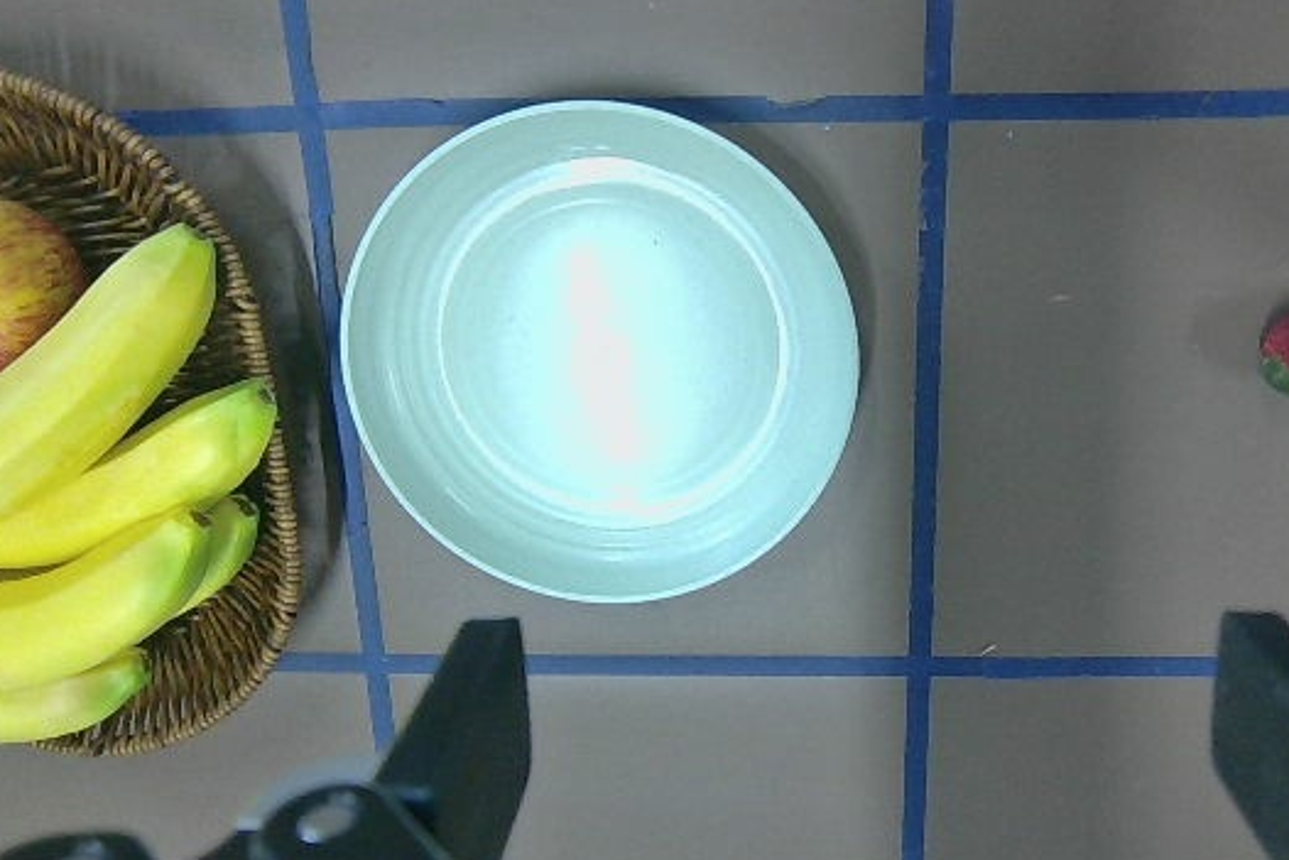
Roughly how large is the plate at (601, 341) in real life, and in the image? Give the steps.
Real span ≈ 19.5 cm
Opposite edges: (415, 167), (782, 535)
Span in pixels = √((782 - 415)² + (535 - 167)²) = 520 px
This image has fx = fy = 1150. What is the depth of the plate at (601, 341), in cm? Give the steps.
Depth = focal length × real span / span in pixels = 1150 × 19.5 / 520 = 43.1 cm
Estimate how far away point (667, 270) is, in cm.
44.1
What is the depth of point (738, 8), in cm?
42.0
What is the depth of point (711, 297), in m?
0.44
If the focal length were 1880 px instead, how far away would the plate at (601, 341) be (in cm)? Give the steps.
Depth = focal length × real span / span in pixels = 1880 × 19.5 / 520 = 70.5 cm
